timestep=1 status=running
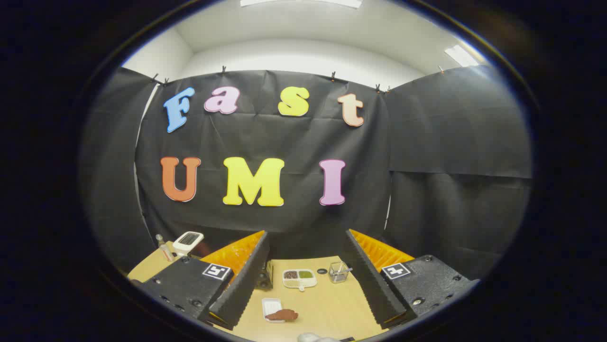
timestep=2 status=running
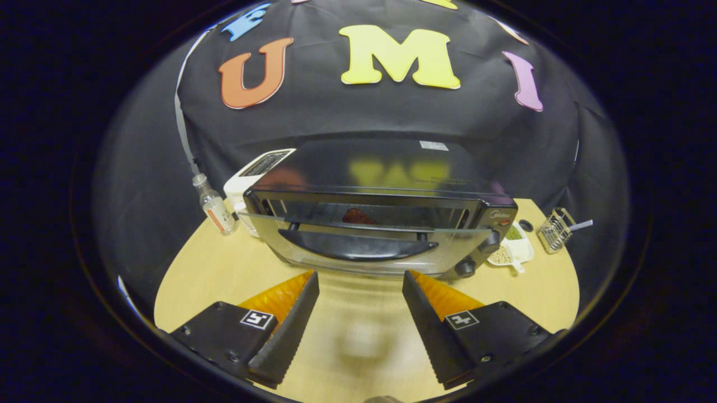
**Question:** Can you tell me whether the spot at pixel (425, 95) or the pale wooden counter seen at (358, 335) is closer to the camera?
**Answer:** pale wooden counter seen at (358, 335)

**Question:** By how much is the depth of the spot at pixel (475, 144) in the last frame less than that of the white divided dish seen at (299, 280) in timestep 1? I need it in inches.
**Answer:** 3.1

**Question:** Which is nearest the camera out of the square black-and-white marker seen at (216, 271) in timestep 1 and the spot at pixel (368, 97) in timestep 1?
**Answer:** square black-and-white marker seen at (216, 271) in timestep 1

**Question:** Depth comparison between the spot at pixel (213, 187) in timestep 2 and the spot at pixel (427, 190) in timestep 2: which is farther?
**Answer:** spot at pixel (213, 187) in timestep 2

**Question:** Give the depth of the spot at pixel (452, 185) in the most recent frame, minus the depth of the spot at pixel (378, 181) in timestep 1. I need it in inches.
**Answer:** -28.8

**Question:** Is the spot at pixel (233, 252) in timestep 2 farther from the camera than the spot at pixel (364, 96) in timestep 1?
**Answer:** Nope.

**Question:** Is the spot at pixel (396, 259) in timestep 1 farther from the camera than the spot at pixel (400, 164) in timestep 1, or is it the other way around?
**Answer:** spot at pixel (400, 164) in timestep 1

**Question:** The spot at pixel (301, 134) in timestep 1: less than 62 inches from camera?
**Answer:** Yep.

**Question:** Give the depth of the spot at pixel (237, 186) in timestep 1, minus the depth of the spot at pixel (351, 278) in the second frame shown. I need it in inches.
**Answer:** 19.7

